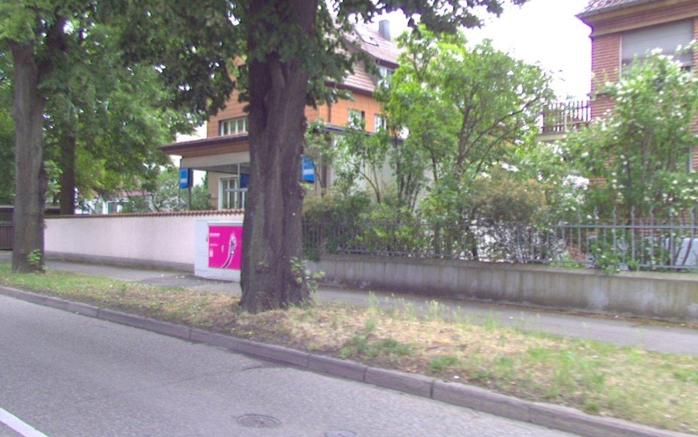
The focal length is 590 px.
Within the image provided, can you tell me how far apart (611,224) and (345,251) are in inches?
245

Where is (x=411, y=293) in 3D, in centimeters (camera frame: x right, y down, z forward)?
(129, 149, 1215)

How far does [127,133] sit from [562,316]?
2011 cm

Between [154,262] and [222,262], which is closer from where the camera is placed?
[222,262]

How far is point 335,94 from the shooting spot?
34.8 ft

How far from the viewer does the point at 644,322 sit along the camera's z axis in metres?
8.65

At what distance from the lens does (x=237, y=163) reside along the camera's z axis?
792 inches

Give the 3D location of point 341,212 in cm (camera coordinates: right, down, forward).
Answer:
(-15, -15, 1407)

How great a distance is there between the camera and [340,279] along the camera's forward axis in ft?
44.5

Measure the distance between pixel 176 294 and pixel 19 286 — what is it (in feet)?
15.3

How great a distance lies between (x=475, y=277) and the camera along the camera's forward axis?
439 inches

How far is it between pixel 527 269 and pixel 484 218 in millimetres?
1515

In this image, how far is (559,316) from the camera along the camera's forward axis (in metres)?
9.34

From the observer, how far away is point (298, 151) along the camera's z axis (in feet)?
28.7

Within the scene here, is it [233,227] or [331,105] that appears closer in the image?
[331,105]

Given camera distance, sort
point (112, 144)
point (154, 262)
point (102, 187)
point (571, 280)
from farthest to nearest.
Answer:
point (102, 187)
point (112, 144)
point (154, 262)
point (571, 280)

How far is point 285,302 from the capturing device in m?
8.66

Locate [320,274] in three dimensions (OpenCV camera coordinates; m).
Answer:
(-0.43, 0.84, 9.28)

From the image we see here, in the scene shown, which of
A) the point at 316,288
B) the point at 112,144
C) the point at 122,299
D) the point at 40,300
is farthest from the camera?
the point at 112,144

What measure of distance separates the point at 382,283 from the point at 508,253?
2.93 meters

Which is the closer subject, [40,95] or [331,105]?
[331,105]

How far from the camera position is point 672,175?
9.04 metres

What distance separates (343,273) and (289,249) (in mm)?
4908
